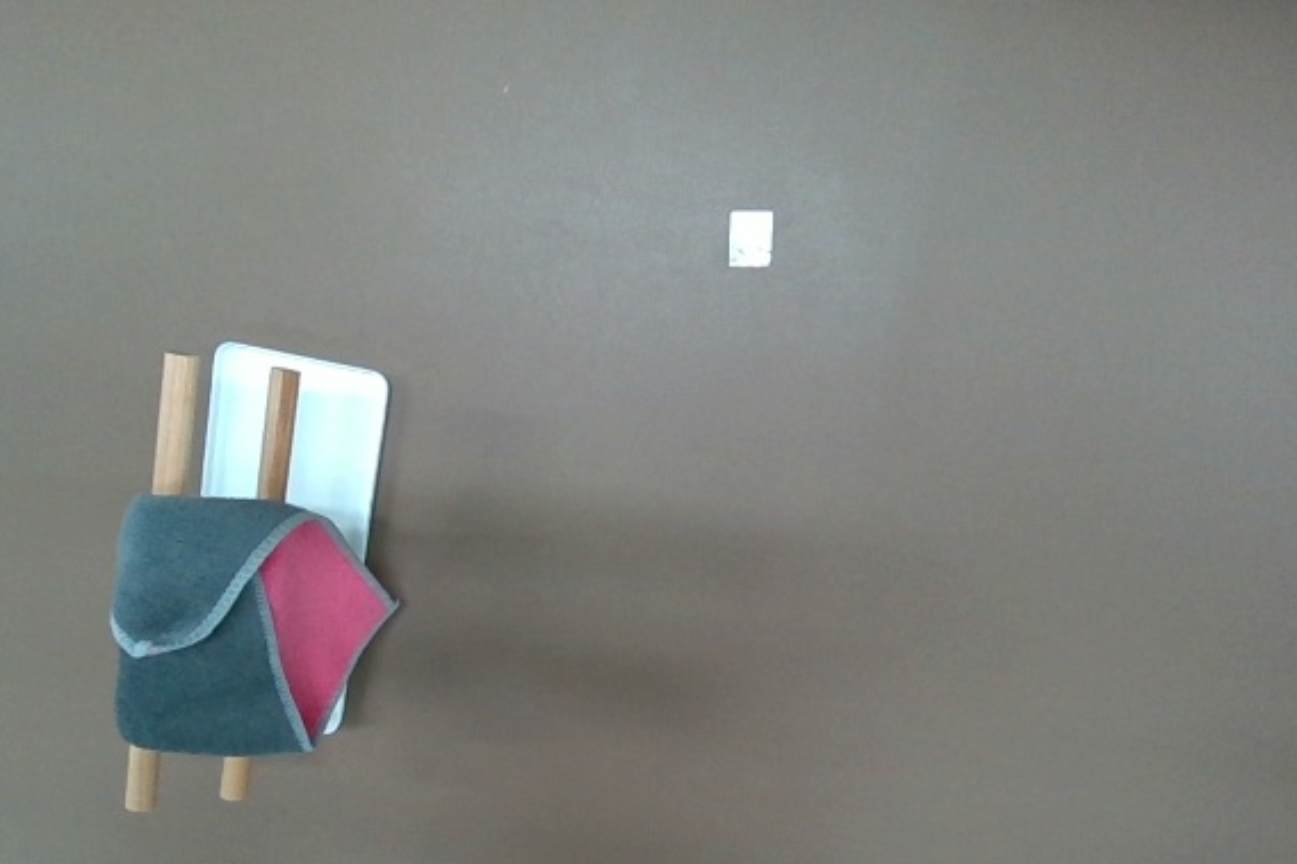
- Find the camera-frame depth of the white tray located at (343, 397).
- 0.535 m
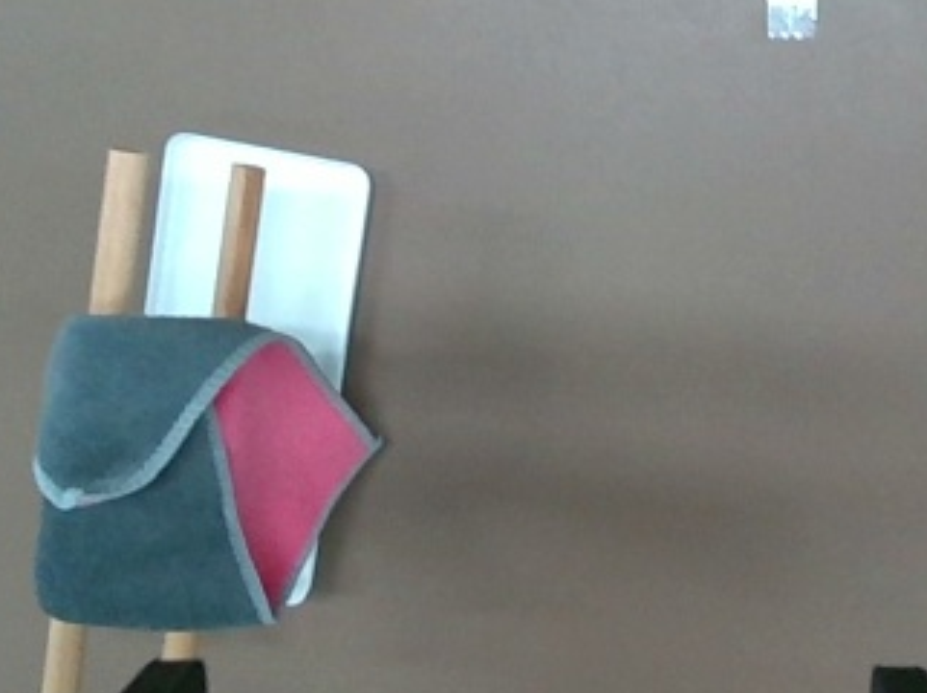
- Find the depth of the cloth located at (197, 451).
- 0.467 m
